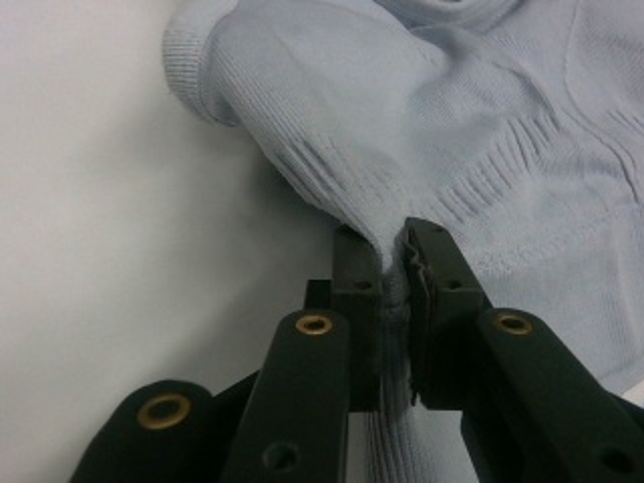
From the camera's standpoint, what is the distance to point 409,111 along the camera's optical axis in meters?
0.170

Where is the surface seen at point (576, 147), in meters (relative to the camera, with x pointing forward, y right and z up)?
(0.187, 0.113, 0.042)

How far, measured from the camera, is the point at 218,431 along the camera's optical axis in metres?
0.063

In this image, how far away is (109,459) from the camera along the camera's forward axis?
2.08 inches

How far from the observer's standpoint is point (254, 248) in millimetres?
158

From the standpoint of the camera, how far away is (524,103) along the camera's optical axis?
0.190 meters

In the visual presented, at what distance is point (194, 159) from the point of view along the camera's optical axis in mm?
174

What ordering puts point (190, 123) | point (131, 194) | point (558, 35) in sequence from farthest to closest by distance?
point (558, 35)
point (190, 123)
point (131, 194)

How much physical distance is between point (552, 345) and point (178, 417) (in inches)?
2.22

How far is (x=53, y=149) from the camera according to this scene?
16.6 centimetres

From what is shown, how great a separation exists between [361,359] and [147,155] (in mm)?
128

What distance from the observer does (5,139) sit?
0.540 ft

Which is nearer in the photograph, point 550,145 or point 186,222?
point 186,222

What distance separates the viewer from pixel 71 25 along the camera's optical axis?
0.202 m

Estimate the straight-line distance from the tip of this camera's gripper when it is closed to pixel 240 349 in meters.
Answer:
0.056

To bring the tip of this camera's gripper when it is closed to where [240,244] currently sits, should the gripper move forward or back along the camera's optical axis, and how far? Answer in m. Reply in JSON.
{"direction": "forward", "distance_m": 0.046}

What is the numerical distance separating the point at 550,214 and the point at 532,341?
12.1cm

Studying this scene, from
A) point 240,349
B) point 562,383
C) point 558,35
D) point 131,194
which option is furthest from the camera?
point 558,35

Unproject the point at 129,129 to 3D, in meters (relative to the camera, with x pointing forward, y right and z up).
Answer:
(0.176, -0.075, 0.044)

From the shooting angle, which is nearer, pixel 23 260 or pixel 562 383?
pixel 562 383

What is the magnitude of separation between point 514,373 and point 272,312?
0.319 ft

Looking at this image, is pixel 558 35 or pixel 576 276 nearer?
pixel 576 276

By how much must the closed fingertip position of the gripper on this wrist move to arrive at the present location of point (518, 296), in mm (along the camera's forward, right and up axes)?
(44, 56, -13)

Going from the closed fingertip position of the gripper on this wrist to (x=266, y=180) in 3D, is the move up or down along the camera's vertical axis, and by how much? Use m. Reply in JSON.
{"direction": "up", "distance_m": 0.032}

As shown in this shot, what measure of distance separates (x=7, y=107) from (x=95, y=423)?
0.414 feet

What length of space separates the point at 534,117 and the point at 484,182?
5.2 centimetres

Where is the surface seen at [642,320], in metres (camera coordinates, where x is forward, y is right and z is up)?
(0.168, 0.129, -0.032)
